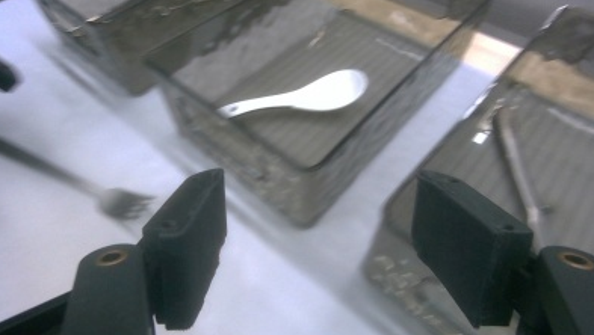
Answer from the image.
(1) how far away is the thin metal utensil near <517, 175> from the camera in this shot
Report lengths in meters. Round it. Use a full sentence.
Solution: The z-distance from the camera to the thin metal utensil near <517, 175> is 0.26 m.
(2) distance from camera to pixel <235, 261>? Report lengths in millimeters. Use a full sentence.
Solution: Relative to the camera, pixel <235, 261> sits at a depth of 221 mm.
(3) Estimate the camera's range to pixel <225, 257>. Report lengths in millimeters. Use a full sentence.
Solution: From the viewpoint of this photo, pixel <225, 257> is 222 mm away.
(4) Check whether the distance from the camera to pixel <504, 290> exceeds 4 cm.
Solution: yes
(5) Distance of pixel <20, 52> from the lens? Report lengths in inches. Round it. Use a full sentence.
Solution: Pixel <20, 52> sits 14 in from the camera.
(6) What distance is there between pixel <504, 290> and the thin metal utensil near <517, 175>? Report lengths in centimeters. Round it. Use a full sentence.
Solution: The direct distance between pixel <504, 290> and the thin metal utensil near <517, 175> works out to 23 cm.
